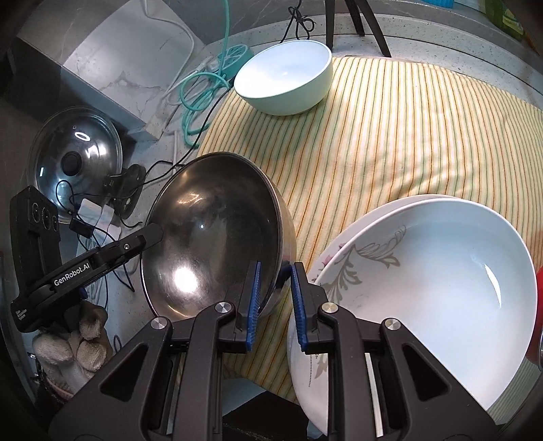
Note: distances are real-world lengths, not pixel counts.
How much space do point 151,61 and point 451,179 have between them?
1.915ft

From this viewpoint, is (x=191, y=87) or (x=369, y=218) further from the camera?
(x=191, y=87)

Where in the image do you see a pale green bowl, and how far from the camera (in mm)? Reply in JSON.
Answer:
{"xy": [285, 78], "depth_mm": 210}

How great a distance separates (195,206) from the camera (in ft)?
0.610

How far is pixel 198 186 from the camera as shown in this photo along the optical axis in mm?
179

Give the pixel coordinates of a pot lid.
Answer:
(75, 159)

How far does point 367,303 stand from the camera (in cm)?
12.3

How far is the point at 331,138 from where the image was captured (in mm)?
192

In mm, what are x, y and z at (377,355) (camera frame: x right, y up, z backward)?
(42, -55, -61)

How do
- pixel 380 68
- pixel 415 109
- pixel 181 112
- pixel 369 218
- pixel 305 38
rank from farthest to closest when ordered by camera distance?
pixel 181 112 → pixel 305 38 → pixel 380 68 → pixel 415 109 → pixel 369 218

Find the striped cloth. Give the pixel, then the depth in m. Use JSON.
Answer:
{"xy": [390, 142], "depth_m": 0.164}

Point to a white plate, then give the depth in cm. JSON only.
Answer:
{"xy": [424, 278], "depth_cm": 11.4}

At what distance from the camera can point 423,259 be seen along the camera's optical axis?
4.42 inches

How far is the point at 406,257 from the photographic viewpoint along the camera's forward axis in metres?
0.115

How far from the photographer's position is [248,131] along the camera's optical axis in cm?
24.5

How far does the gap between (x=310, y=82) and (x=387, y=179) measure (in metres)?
0.107

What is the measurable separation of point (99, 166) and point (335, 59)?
1.887 feet

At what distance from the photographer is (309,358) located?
0.110 m

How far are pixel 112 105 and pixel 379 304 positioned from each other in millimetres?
558

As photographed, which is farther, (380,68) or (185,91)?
(185,91)

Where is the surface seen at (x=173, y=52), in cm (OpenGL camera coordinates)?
(-25.0, 40.9, -36.2)
